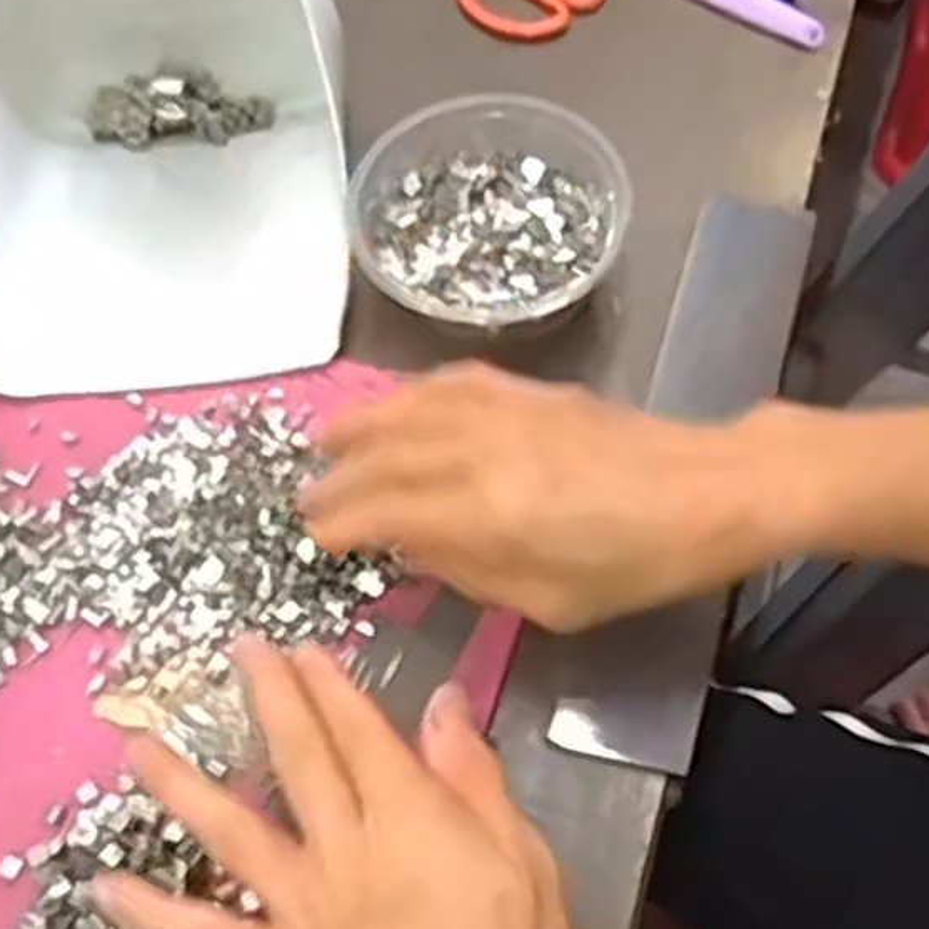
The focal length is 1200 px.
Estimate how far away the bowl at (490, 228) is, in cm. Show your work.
Edge pixels: (348, 209), (632, 209)
Real span ≈ 11.3 cm
Span in the image = 632 - 348 = 284 px
Depth = focal length * real span / span in the image = 1200 * 11.3 / 284 = 47.7 cm
